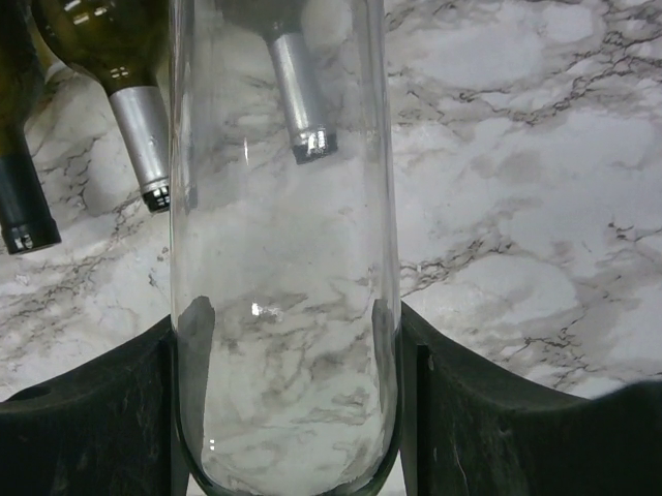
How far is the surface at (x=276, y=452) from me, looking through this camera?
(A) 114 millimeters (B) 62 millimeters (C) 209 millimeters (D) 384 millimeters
A
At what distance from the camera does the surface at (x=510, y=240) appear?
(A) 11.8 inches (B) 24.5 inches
A
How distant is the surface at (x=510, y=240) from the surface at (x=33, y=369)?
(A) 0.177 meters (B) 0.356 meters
B
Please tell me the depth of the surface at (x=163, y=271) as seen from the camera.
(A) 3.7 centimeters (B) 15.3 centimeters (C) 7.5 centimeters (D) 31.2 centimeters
D
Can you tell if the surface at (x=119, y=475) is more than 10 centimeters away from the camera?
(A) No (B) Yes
A
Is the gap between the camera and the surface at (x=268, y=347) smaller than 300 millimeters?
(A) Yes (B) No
A
